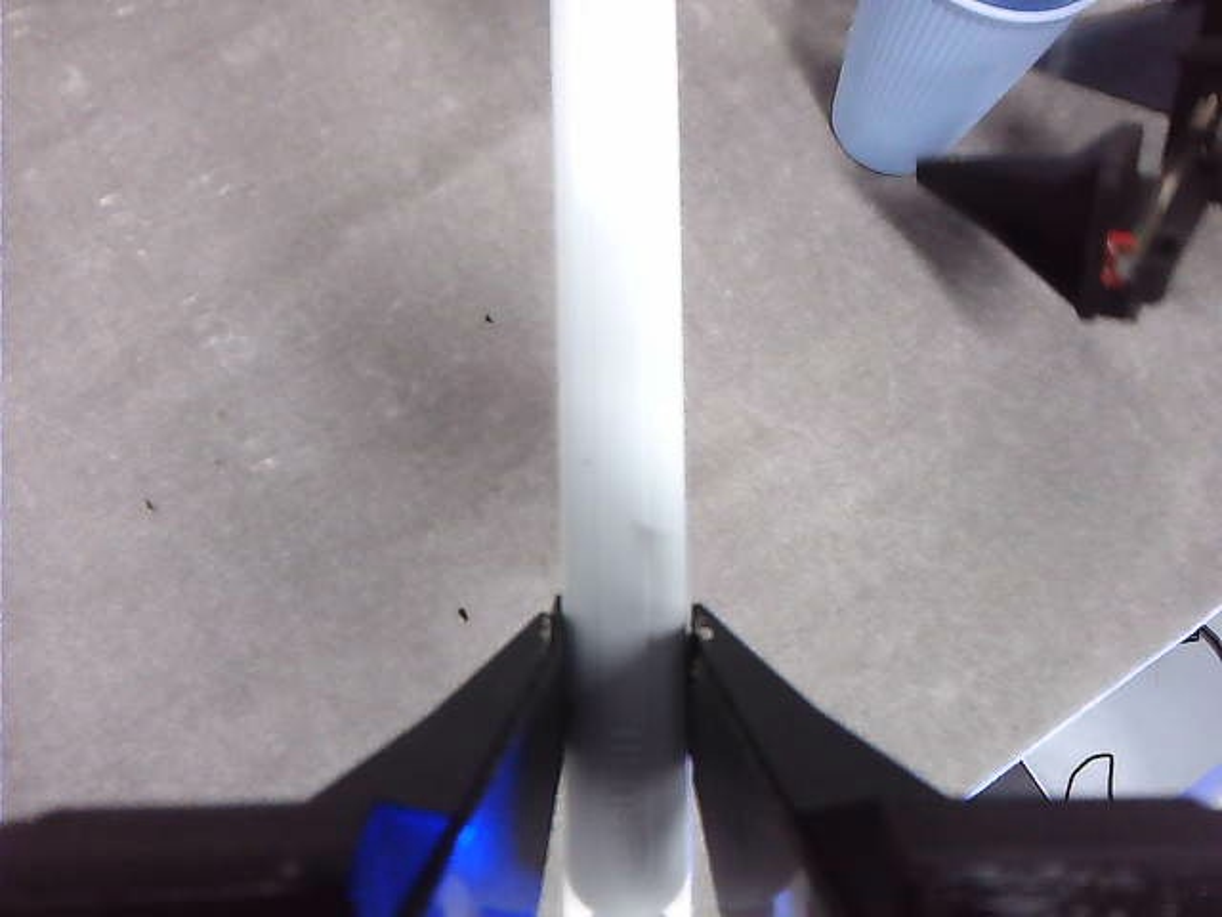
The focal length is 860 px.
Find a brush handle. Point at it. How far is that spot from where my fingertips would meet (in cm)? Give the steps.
Where the fingertips would meet: at (632, 668), depth ≈ 12.3 cm
Brush handle: at (617, 344), depth ≈ 11.6 cm
Ahead = object depth - fingertip depth = 11.6 - 12.3 = -0.7 cm
Right of the fingertips ≈ -0.2 cm
Down from the fingertips ≈ -4.5 cm
Distance = √(ahead² + right² + down²) = √((-0.7)² + (-0.2)² + (-4.5)²) = 4.6 cm
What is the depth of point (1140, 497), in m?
0.356
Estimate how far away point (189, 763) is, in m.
0.301
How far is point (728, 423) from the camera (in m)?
0.352
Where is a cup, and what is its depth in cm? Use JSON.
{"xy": [936, 86], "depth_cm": 33.4}
